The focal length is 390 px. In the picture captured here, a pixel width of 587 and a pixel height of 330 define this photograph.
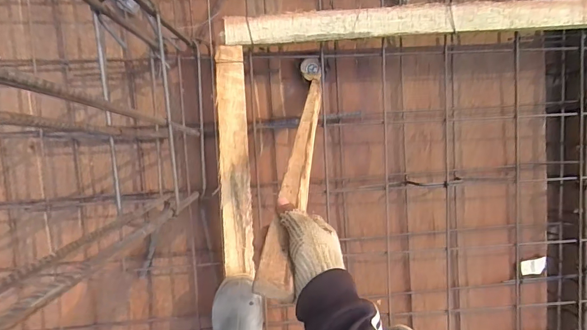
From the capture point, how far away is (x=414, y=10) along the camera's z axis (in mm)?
831

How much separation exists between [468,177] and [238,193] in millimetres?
580

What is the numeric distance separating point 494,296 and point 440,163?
0.387 m

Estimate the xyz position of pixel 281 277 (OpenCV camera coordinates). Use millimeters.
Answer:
(-12, 121, 421)

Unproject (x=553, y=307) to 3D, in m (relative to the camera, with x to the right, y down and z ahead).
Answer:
(0.731, 0.400, 1.052)

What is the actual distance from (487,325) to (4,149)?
127.3 centimetres

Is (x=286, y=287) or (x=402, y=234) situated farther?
(x=402, y=234)

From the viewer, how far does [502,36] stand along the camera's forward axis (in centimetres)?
95.8

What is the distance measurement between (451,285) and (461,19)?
65.6cm

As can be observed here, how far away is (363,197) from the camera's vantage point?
99.5 centimetres

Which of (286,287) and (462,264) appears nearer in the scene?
(286,287)

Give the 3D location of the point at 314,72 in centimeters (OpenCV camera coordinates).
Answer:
(5.2, -21.6, 93.0)

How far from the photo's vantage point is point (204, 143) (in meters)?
0.930

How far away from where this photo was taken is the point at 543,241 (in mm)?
998

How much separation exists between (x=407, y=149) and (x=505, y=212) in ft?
0.996

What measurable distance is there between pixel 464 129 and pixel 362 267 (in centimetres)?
43.5

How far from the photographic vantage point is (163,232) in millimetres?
961

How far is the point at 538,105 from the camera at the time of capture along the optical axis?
3.207 ft

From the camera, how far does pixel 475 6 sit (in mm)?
836

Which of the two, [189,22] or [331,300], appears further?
[189,22]

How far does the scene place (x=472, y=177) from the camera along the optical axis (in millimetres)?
983
